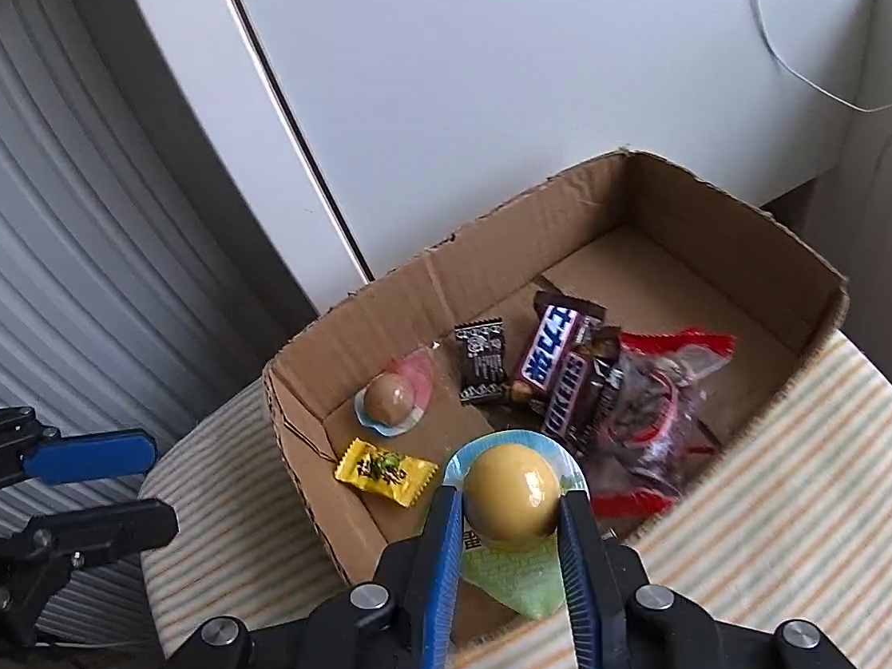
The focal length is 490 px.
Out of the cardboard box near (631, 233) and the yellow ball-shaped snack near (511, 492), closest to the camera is the yellow ball-shaped snack.
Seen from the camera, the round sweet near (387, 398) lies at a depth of 10 inches.
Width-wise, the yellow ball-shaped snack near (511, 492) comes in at 1 inch.
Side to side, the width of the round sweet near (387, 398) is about 1 inch.
